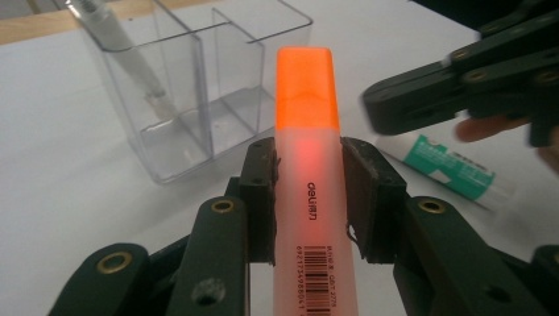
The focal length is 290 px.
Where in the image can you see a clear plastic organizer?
(199,99)

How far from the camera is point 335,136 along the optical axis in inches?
3.58

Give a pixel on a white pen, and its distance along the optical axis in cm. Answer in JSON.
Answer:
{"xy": [124, 49], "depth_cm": 12.1}

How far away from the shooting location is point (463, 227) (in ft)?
0.203

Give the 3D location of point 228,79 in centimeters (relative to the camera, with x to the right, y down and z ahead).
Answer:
(-2.9, -4.6, 16.9)

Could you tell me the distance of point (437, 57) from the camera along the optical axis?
35.4cm

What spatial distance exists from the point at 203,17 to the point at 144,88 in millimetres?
262

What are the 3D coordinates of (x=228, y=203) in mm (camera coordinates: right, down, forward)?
(-13, 12, 73)

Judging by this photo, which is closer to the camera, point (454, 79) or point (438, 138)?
point (454, 79)

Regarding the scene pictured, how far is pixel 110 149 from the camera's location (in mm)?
210

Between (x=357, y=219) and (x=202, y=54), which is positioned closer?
(x=357, y=219)

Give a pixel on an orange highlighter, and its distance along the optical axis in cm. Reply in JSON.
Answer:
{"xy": [306, 111], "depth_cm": 9.3}

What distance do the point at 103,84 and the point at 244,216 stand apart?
254 mm

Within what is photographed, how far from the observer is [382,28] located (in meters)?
0.391

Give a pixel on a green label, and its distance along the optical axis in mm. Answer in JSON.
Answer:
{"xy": [454, 173], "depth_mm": 204}

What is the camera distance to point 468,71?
0.417ft

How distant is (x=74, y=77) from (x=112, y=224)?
167mm

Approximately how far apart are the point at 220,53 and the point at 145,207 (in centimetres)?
10.8

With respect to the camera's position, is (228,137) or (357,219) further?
(228,137)

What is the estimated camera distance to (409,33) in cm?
38.9

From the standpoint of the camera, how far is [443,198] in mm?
212
